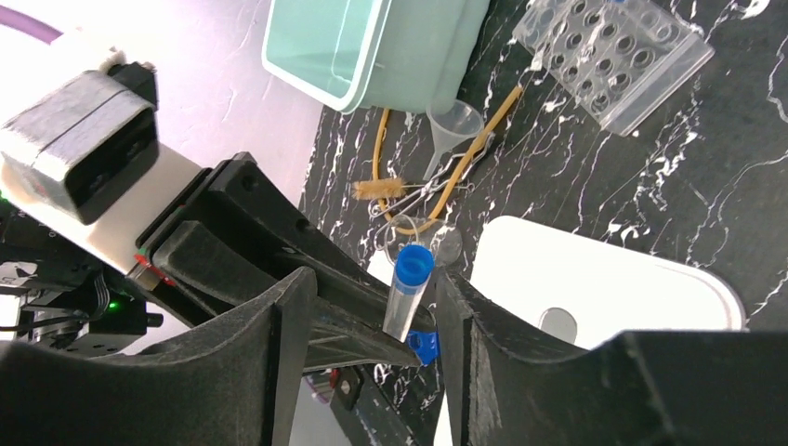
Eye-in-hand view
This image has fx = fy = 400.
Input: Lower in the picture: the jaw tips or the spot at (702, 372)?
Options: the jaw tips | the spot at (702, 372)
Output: the spot at (702, 372)
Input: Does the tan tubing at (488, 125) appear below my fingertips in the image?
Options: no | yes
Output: no
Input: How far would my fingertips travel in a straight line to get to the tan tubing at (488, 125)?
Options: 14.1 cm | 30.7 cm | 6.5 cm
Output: 30.7 cm
